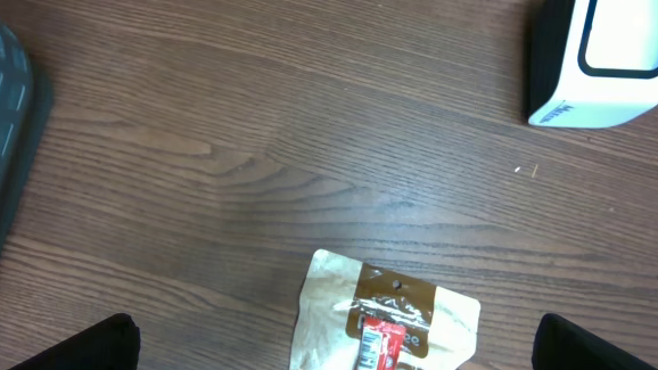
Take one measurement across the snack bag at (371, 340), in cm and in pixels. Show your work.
Real size ≈ 15.2 cm
Opposite edges: (295, 328), (469, 357)
Apparent size = √((469 - 295)² + (357 - 328)²) = 176 px
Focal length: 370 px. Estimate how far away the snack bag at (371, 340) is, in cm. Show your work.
Distance = focal length · real size / apparent size = 370 · 15.2 / 176 = 32.0 cm
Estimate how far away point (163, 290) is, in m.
0.326
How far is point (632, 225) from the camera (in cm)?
33.8
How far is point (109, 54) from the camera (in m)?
0.334
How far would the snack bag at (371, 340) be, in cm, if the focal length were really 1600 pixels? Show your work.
Distance = focal length · real size / apparent size = 1600 · 15.2 / 176 = 138.2 cm
